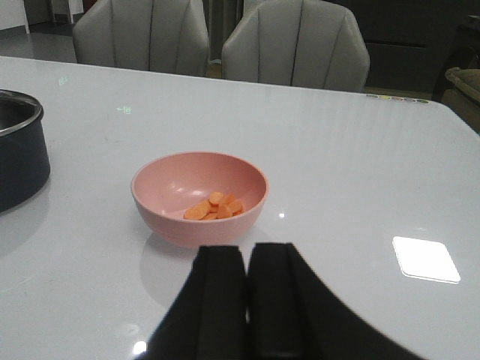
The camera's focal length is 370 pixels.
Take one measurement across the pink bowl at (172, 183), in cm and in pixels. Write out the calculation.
Actual span ≈ 12.9 cm
Edges: (137, 205), (267, 191)
Apparent span = √((267 − 137)² + (205 − 191)²) = 131 px
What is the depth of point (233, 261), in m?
0.107
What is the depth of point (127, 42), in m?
1.318
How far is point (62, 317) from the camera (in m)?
0.288
